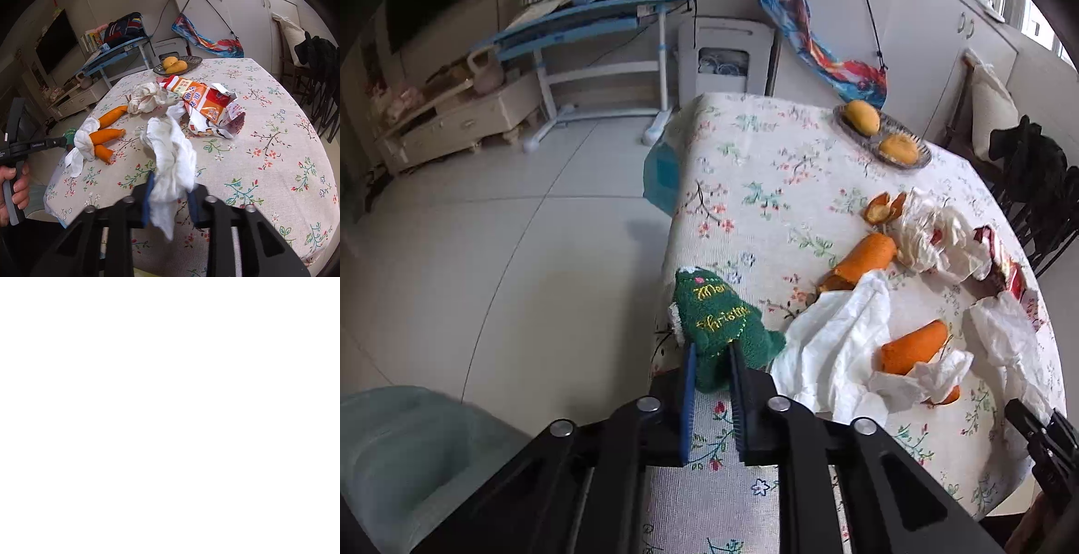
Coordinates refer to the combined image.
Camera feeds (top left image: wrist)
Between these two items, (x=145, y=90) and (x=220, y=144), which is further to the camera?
(x=145, y=90)

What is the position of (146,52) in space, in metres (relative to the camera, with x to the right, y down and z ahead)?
(-0.229, -0.890, 1.045)

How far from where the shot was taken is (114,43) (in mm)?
767

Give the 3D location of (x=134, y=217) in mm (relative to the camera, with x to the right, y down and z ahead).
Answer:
(-20, 42, 64)

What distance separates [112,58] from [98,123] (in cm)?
101.0

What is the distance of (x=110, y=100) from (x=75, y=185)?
25.6 cm

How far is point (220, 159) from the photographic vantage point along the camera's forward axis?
0.437ft

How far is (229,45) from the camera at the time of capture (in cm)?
76.0

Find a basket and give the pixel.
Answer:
(195,61)

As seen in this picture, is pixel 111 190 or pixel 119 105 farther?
pixel 119 105

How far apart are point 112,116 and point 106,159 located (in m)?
0.105

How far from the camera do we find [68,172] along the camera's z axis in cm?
18.9

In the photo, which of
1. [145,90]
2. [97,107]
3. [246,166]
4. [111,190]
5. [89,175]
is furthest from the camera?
[97,107]

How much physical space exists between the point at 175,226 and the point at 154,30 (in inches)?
59.65

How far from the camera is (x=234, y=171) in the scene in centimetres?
11.9

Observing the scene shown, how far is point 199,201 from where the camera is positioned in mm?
76

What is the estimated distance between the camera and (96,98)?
135.3 centimetres

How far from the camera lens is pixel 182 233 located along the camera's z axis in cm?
9.3
